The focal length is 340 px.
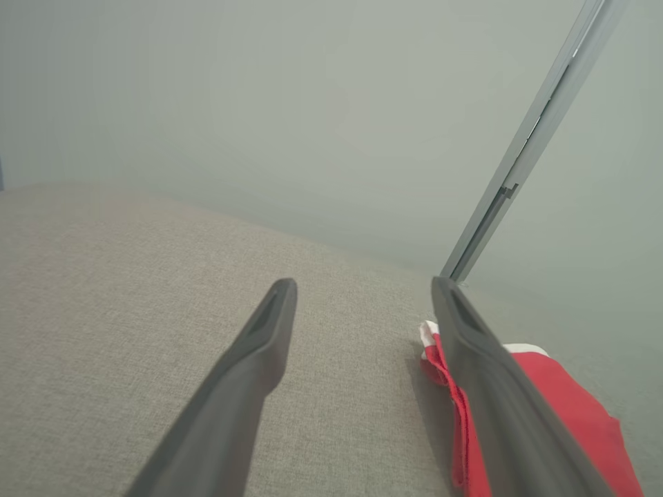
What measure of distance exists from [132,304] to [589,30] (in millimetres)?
811

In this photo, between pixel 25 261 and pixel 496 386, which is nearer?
pixel 496 386

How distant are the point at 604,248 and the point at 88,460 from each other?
0.962 metres

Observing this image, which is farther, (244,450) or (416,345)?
(416,345)

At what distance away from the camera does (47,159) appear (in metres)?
0.680

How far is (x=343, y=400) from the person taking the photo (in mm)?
233

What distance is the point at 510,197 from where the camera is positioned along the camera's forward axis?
0.701m

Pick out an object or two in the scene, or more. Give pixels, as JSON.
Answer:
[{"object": "garment", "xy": [579, 411]}]

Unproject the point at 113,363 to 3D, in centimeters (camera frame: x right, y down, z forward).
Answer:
(-13.2, 7.0, 21.6)

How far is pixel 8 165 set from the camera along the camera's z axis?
0.686 meters

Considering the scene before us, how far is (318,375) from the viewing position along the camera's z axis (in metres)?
0.247

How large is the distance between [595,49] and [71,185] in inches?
33.46

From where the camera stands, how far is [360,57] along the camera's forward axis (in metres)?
0.598

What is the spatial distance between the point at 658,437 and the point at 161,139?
83.1 centimetres

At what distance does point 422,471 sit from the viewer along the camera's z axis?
0.658 ft

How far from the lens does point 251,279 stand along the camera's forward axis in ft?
1.089

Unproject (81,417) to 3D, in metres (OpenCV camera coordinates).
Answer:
(-0.131, 0.089, 0.185)

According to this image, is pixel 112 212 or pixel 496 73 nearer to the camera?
pixel 112 212
